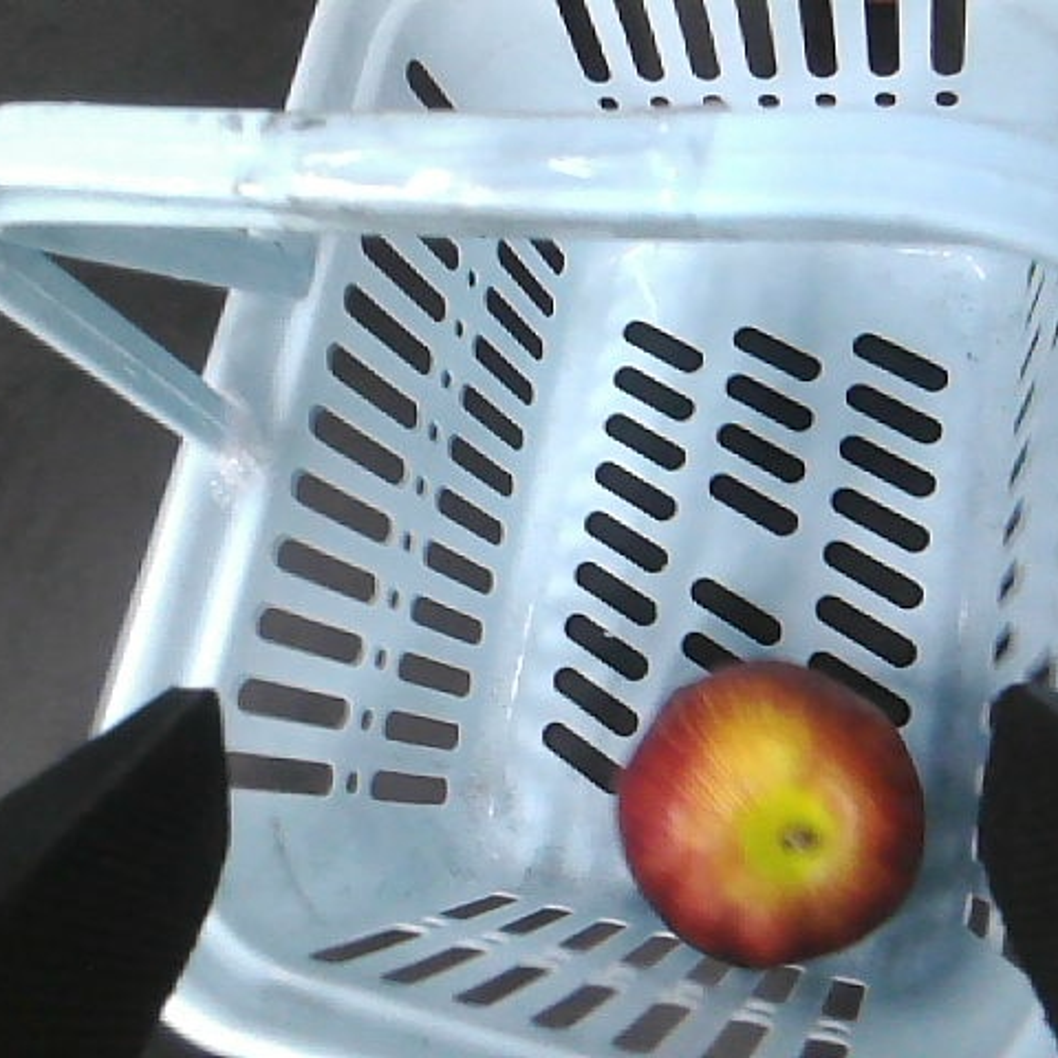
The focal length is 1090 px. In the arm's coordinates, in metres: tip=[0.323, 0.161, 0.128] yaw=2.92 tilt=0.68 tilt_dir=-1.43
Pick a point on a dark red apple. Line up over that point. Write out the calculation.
Dark red apple: pixel (772, 825)
Spot straight below the gripper: (762, 781)
Offset right in the picture ≈ 0.002 m
Offset up in the picture ≈ -0.010 m
Picture right, in the arm's axes = (cos(yaw), sin(yaw)) = (cos(2.92), sin(2.92)) = (-0.976, 0.220)
Picture up, in the arm's axes = (-sin(yaw), cos(yaw)) = (-0.220, -0.976)
Move = offset right · picture right + offset up · picture up = 0.002 · (-0.976, 0.220) + (-0.010) · (-0.220, -0.976) = (0.000, 0.010) m
New position = tip + move = (0.323, 0.161) + (0.000, 0.010) = (0.323, 0.171) m
Distance to move = √(0.000² + 0.010²) = 0.010 m
Already lined up (within 0.02 m)? 0.010 < 0.02, so yes
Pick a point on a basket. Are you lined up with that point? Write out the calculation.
Basket: pixel (664, 342)
Spot straight below the gripper: (762, 781)
Offset right in the picture ≈ -0.039 m
Offset up in the picture ≈ 0.148 m
Picture right, in the arm's axes = (cos(yaw), sin(yaw)) = (cos(2.92), sin(2.92)) = (-0.976, 0.220)
Picture up, in the arm's axes = (-sin(yaw), cos(yaw)) = (-0.220, -0.976)
Move = offset right · picture right + offset up · picture up = -0.039 · (-0.976, 0.220) + 0.148 · (-0.220, -0.976) = (0.006, -0.153) m
New position = tip + move = (0.323, 0.161) + (0.006, -0.153) = (0.329, 0.008) m
Distance to move = √(0.006² + (-0.153)²) = 0.153 m
Lined up (within 0.02 m)? 0.153 ≥ 0.02, so no
